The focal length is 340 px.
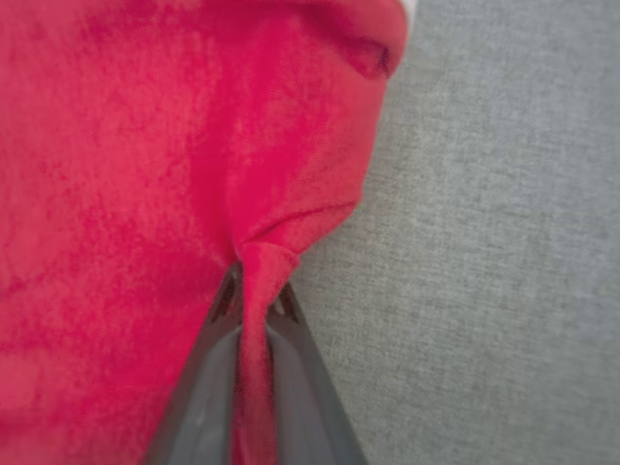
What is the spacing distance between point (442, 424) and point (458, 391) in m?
0.01

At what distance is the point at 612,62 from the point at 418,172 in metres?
0.07

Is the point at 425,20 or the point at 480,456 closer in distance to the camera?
the point at 480,456

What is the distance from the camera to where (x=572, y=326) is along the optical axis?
0.10 m

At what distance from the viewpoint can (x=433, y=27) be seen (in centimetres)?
11.8

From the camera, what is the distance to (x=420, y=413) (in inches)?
3.83

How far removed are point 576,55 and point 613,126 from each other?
25 millimetres

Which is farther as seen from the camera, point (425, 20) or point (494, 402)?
point (425, 20)

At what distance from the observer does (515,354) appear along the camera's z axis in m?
0.10

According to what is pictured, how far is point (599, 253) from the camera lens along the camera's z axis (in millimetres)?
104

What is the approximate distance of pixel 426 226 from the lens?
105 millimetres

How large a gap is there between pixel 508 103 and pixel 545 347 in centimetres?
7.3

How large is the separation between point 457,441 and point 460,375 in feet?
0.06

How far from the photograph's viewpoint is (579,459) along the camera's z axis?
0.10 m

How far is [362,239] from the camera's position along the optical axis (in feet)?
0.34

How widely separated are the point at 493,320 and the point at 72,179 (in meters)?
0.14

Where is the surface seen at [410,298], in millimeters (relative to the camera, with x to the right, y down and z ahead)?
(29, 20, 102)

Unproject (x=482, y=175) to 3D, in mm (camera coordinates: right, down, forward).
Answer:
(51, -17, 108)

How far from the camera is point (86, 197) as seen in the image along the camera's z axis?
0.10 m

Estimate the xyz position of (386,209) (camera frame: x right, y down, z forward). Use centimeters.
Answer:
(2.3, -0.7, 10.7)
